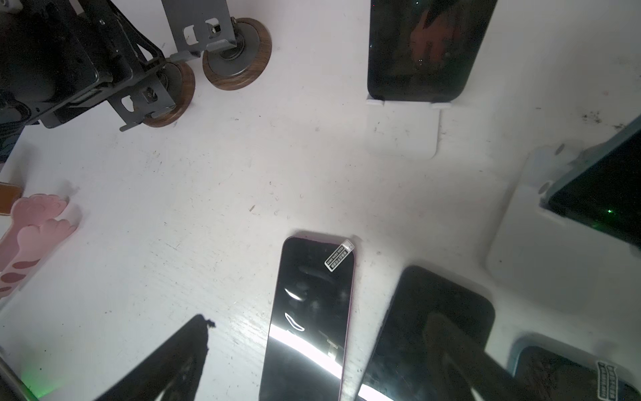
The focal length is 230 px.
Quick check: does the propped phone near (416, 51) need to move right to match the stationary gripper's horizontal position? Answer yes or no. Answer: No
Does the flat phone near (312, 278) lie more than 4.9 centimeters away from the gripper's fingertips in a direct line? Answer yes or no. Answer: Yes
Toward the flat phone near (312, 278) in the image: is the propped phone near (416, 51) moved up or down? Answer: Down
